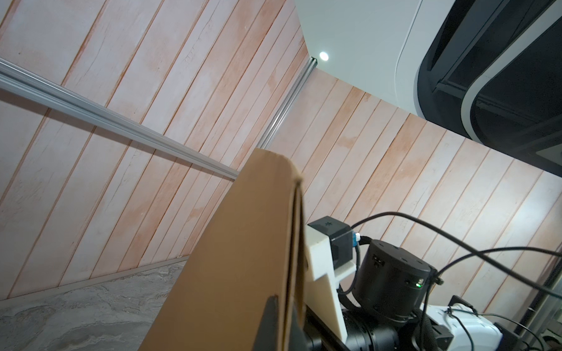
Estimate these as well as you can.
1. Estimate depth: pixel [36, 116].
about 12.8 inches
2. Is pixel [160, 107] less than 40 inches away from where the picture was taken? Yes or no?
yes
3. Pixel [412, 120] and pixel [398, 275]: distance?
about 31.0 inches
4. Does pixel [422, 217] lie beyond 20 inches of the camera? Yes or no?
yes
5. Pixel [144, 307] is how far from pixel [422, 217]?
about 35.5 inches
